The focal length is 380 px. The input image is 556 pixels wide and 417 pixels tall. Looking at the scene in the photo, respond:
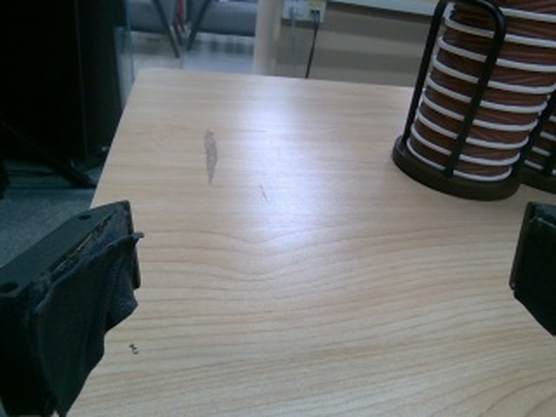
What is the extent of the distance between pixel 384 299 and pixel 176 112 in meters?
0.274

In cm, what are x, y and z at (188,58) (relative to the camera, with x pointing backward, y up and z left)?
(-319.6, 127.2, 75.5)

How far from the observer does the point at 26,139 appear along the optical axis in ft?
3.910

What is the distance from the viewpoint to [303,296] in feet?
0.613

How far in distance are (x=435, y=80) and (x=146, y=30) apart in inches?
128.06

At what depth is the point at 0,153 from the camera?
3.953 ft

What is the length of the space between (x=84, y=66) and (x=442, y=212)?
51.68 inches

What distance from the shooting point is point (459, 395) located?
0.494 feet

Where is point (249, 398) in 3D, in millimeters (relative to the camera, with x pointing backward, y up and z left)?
(-141, -71, 11)

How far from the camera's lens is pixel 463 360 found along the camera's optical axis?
0.541 ft

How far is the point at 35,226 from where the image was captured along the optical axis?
112.2cm

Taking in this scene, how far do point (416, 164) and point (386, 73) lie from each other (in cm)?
158.6

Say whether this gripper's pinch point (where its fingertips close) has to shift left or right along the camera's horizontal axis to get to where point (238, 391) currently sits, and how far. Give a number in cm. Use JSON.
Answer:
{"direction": "left", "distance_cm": 2.7}

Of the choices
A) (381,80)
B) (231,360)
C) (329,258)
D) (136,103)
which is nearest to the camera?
(231,360)

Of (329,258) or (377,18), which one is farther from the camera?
(377,18)

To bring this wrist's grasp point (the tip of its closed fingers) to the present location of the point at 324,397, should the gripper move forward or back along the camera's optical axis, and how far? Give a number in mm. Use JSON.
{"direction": "forward", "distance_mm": 33}

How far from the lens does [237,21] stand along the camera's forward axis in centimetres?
328.4

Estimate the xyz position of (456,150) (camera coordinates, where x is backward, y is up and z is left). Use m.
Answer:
(-0.282, 0.044, -0.135)

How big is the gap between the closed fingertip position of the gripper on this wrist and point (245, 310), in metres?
0.083

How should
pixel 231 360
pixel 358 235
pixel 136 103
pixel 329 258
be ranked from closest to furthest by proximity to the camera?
pixel 231 360, pixel 329 258, pixel 358 235, pixel 136 103

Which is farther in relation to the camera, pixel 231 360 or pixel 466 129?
pixel 466 129

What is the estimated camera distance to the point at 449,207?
277mm

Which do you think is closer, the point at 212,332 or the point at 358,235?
the point at 212,332

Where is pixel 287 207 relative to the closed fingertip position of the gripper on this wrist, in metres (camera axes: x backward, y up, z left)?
(-0.140, 0.003, 0.006)

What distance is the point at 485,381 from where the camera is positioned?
0.516 feet

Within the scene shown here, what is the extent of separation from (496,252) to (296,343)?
15.2 centimetres
